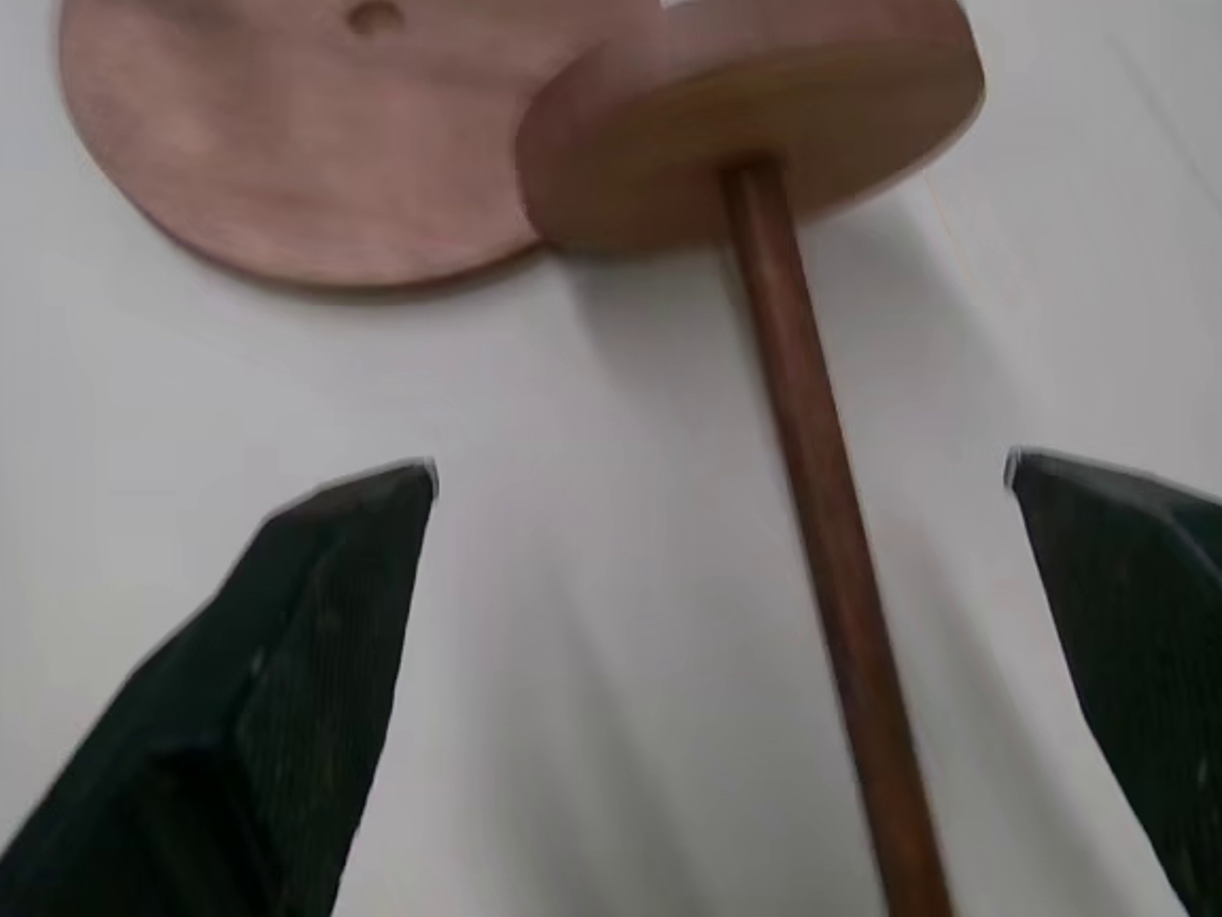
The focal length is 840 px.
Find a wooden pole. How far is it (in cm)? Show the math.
Position in the image: (752, 185)
Edge pixels: (806, 549), (864, 535)
Apparent size = sqrt((864 - 806)^2 + (549 - 535)^2) = 60 px
True size ≈ 1.1 cm
Distance = focal length * true size / apparent size = 840 * 1.1 / 60 = 15.4 cm
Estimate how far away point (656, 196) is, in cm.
17.0
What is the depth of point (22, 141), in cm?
19.4
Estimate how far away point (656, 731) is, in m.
0.17
